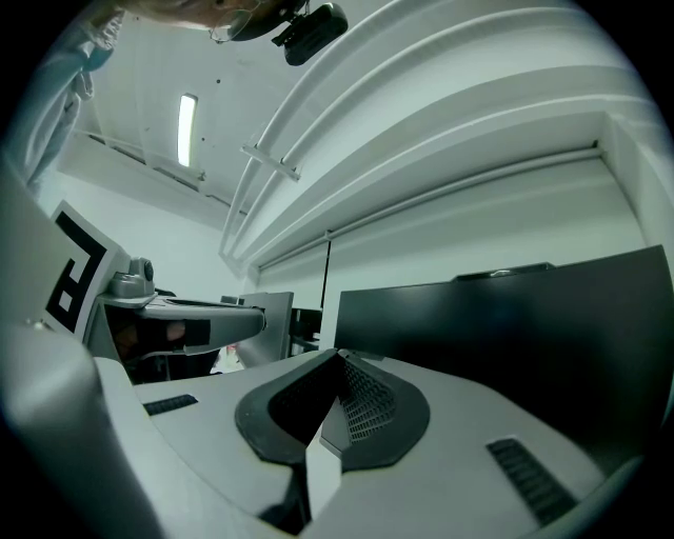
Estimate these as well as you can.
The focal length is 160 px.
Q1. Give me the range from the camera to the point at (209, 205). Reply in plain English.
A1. 8.6 feet, roughly.

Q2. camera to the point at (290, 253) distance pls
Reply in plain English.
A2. It's about 5.4 feet away.

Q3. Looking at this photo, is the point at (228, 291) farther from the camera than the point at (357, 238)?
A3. yes

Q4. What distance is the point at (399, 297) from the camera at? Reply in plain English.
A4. Depth: 0.7 feet.

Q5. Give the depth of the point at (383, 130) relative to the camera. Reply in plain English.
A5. Close to 2.1 feet.

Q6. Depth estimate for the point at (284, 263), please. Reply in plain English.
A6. The camera is 5.9 feet from the point at (284, 263).

